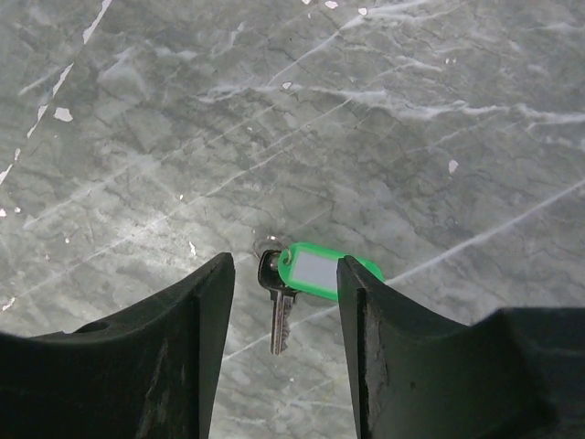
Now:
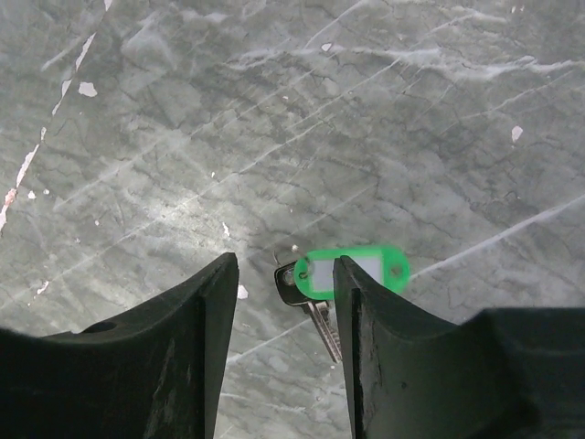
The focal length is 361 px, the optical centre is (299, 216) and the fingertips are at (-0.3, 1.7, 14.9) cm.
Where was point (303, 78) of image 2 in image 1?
[266, 111]
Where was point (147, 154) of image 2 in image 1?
[119, 176]
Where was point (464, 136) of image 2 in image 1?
[408, 168]
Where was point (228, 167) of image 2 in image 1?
[196, 191]
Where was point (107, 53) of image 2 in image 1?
[83, 82]
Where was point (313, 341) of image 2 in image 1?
[273, 355]
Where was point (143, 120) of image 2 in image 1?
[117, 145]
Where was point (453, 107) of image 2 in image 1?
[398, 142]
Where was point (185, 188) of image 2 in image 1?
[154, 209]
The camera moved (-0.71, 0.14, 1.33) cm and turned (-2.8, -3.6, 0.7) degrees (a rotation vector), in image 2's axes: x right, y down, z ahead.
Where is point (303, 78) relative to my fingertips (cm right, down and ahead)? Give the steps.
Same point in image 1: (266, 111)
Lens distortion: small
Without the rotation = (266, 111) rotated by (2.8, 3.6, -0.7) degrees = (287, 92)
Disparity in x = 287 − 303 = -16 px
Pixels from centre = 287 − 299 = -12 px
Depth = (focal length × move right − pixels from centre × move ahead) / disparity = (361 × (-0.71) − (-12) × 1.33) / (-16) = (-256.31 − (-15.96)) / (-16) = -240.35 / (-16) = 15.0 cm
Right of the camera = (x − centre x) × depth / focal length = (303 − 299) × 15.0 / 361 = 0.2 cm
Down from the camera = (y − centre y) × depth / focal length = (78 − 216) × 15.0 / 361 = -5.7 cm
Offset = (right, down, depth) − fingertips = (0.2, -5.7, 15.0) − (-0.3, 1.7, 14.9) = (0.5, -7.4, 0.1) cm
Is that point where the fingertips would close? no
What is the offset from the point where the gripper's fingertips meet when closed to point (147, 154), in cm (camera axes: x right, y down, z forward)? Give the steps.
Same point in image 1: (119, 176)
Lens distortion: small
Without the rotation = (119, 176) rotated by (2.8, 3.6, -0.7) degrees = (145, 161)
Disparity in y = 161 − 154 = 7 px, too small to triangulate
Depth ≈ 15.8 cm
Right of the camera = (x − centre x) × depth / focal length = (147 − 299) × 15.8 / 361 = -6.7 cm
Down from the camera = (y − centre y) × depth / focal length = (154 − 216) × 15.8 / 361 = -2.7 cm
Offset = (right, down, depth) − fingertips = (-6.7, -2.7, 15.8) − (-0.3, 1.7, 14.9) = (-6.4, -4.4, 0.9) cm
Is that point where the fingertips would close? no
